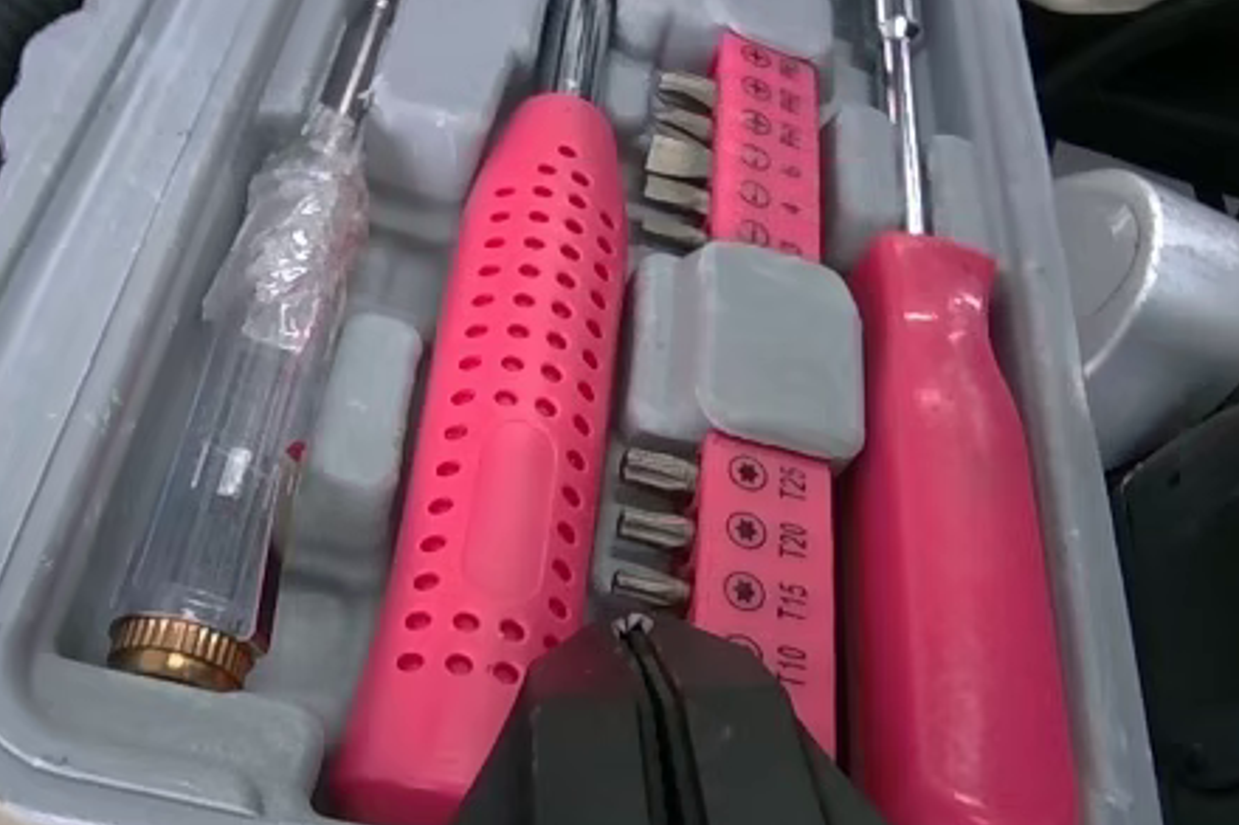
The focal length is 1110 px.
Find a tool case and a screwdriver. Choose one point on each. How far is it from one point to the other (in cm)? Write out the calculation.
Tool case: at (1, 471), depth ≈ 9.8 cm
Screwdriver: at (508, 457), depth ≈ 11.3 cm
Difference across the image ≈ 4.4 cm
Depth difference = 11.3 − 9.8 = 1.5 cm
Straight-line distance = √(difference across the image² + depth difference²) = √(4.4² + 1.5²) = 4.6 cm
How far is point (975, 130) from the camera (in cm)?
16.1
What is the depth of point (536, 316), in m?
0.122
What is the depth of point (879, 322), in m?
0.135
